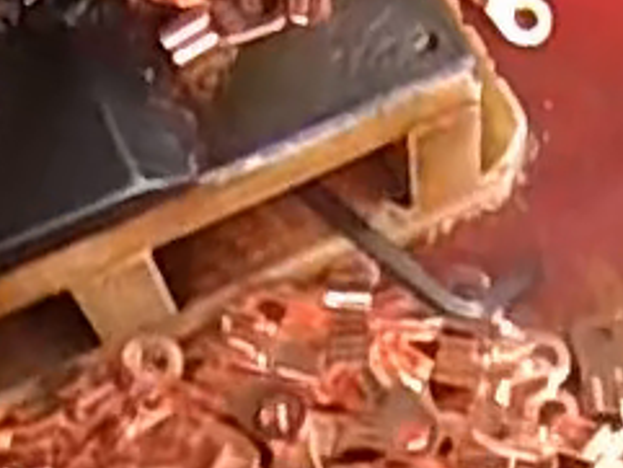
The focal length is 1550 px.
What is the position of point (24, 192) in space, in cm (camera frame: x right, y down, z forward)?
(-4.8, -0.7, 27.0)

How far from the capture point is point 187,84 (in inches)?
11.24

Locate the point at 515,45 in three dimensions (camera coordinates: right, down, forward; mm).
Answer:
(47, -44, 356)

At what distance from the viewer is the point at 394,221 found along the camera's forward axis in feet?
1.075

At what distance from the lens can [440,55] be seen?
28.6 cm

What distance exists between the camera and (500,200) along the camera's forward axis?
33.7 centimetres

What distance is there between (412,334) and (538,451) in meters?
0.036

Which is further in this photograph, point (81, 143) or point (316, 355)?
point (316, 355)

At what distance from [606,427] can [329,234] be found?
0.070 meters

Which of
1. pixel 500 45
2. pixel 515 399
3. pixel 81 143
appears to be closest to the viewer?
pixel 81 143

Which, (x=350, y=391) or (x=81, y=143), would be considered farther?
(x=350, y=391)

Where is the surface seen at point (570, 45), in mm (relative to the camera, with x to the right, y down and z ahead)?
(60, -44, 356)

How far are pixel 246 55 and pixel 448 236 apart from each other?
0.235ft

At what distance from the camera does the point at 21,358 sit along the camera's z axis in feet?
1.049

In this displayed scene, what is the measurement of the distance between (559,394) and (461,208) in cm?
4.7

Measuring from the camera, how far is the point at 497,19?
14.08 inches

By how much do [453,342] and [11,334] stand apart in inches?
3.52

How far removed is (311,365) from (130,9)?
83mm

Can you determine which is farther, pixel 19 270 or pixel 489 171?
pixel 489 171

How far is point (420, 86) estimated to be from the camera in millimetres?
284

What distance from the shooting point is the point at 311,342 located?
1.060 ft

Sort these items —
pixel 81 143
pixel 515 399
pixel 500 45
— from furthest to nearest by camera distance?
pixel 500 45, pixel 515 399, pixel 81 143

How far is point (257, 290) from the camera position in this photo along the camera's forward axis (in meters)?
0.325
